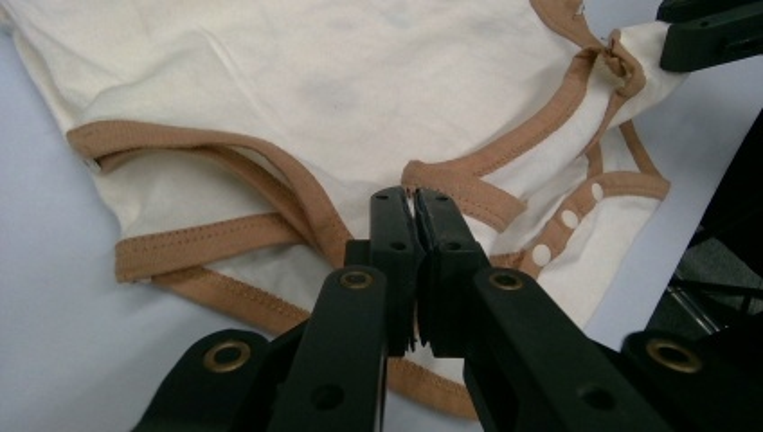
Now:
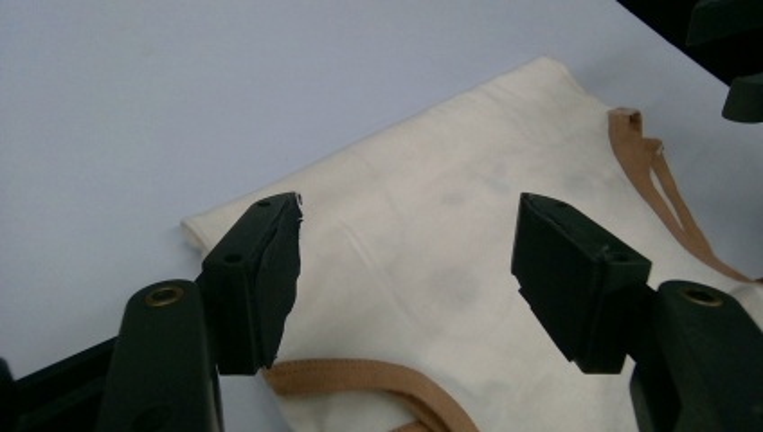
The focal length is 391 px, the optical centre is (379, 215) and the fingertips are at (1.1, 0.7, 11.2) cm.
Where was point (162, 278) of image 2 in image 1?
out of view
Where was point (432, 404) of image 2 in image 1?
[285, 173]
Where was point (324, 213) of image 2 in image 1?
[181, 16]
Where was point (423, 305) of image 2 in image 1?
[290, 108]
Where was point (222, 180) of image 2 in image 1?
out of view
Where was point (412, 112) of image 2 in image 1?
out of view
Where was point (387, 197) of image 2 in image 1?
[262, 13]
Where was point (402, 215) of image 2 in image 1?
[278, 30]
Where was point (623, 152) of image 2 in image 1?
[540, 4]
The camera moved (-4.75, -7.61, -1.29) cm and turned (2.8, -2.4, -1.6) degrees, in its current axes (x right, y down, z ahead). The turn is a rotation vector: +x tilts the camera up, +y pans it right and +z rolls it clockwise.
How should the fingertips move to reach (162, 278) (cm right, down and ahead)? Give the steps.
Same point in image 1: out of view, so can't triangulate
Estimated depth ≈ 14.9 cm
Right of the camera = (x − centre x) × depth / focal length = (162 − 379) × 14.9 / 391 = -8.3 cm
Down from the camera = (y − centre y) × depth / focal length = (278 − 215) × 14.9 / 391 = 2.4 cm
From the fingertips = (right, down, depth) − fingertips = (-8.3, 2.4, 14.9) − (1.1, 0.7, 11.2) = (-9.4, 1.7, 3.7) cm
Between the fingers? no
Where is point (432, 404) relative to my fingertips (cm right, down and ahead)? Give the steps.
Same point in image 1: (285, 173)
Lens distortion: small
Corrected for the turn = (285, 173) rotated by (-2.8, 2.4, 1.6) degrees = (303, 190)
Parallax in y = 190 − 404 = -214 px
Pixels from centre = 190 − 215 = -25 px
Depth = (focal length × move down − pixels from centre × move ahead) / parallax = (391 × (-7.61) − (-25) × (-1.29)) / (-214) = (-2975.51 − 32.25) / (-214) = -3007.76 / (-214) = 14.1 cm
Right of the camera = (x − centre x) × depth / focal length = (432 − 379) × 14.1 / 391 = 1.9 cm
Down from the camera = (y − centre y) × depth / focal length = (404 − 215) × 14.1 / 391 = 6.8 cm
From the fingertips = (right, down, depth) − fingertips = (1.9, 6.8, 14.1) − (1.1, 0.7, 11.2) = (0.8, 6.1, 2.9) cm
Between the fingers? no
